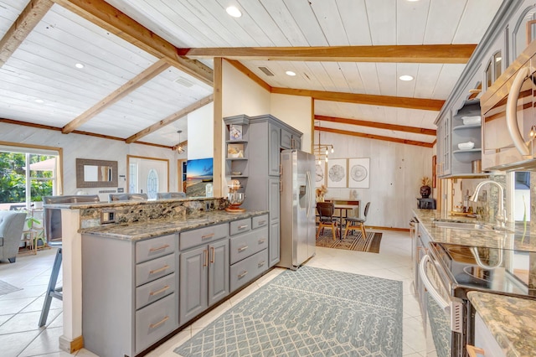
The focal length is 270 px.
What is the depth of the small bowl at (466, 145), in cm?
269.9
